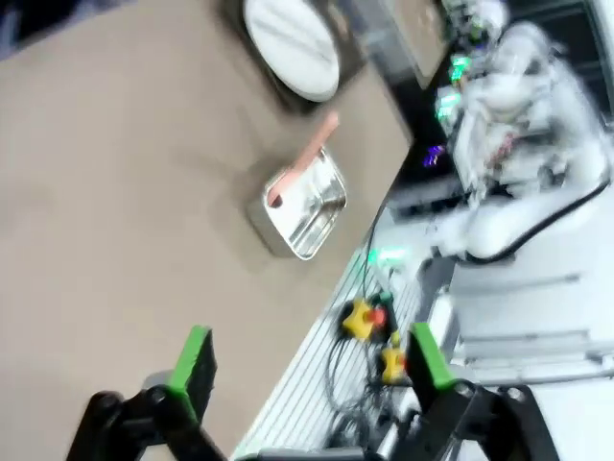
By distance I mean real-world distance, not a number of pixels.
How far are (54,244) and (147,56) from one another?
0.287m

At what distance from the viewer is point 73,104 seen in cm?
33.0

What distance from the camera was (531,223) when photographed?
75.5 cm

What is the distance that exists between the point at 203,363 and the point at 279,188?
0.394m

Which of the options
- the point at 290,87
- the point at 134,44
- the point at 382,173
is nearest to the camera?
the point at 134,44

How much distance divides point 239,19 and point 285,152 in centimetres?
27.3

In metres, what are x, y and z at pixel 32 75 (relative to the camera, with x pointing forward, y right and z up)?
(0.286, -0.323, 0.189)

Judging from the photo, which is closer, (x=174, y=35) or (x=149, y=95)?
(x=149, y=95)

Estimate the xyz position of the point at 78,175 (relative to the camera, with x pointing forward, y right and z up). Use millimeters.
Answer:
(332, -258, 69)

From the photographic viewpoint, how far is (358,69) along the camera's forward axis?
2.734 ft

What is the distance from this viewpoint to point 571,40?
2.847 m

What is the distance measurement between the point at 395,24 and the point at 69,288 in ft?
5.835

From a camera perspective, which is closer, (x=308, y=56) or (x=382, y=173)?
(x=308, y=56)

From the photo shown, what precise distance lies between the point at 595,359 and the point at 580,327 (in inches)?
11.38

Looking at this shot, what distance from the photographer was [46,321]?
0.282 meters

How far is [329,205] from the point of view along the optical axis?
2.054 feet

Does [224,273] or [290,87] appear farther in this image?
[290,87]

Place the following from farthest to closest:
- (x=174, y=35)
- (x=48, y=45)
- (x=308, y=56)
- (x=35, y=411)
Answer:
1. (x=308, y=56)
2. (x=174, y=35)
3. (x=48, y=45)
4. (x=35, y=411)

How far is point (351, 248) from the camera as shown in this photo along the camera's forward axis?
702mm

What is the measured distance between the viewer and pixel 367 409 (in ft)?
2.933

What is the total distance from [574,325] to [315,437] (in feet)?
7.931

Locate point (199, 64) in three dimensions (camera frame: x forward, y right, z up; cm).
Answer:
(47.9, -16.6, 26.5)

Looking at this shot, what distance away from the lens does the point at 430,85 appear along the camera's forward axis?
5.717 ft
